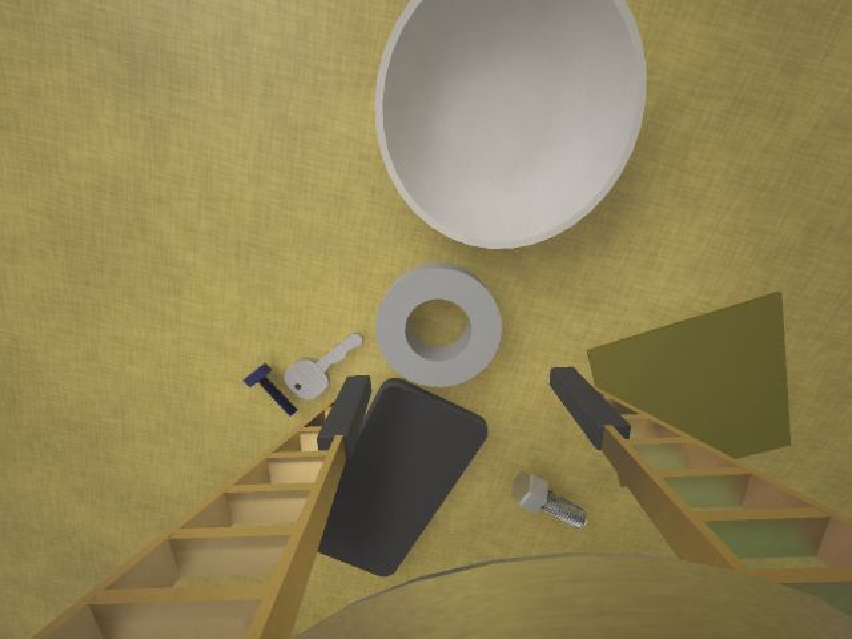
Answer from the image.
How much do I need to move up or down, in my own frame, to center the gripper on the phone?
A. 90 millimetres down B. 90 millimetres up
A
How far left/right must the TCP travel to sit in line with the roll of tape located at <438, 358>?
7 millimetres to the left
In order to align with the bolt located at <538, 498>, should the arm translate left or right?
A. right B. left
A
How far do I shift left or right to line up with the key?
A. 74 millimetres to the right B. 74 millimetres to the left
B
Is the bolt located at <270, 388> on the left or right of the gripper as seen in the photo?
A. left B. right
A
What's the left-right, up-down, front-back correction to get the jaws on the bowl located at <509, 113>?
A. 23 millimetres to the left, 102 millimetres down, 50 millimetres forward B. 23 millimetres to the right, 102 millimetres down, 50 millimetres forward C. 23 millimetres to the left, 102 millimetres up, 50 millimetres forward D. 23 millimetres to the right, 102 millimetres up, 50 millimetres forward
D
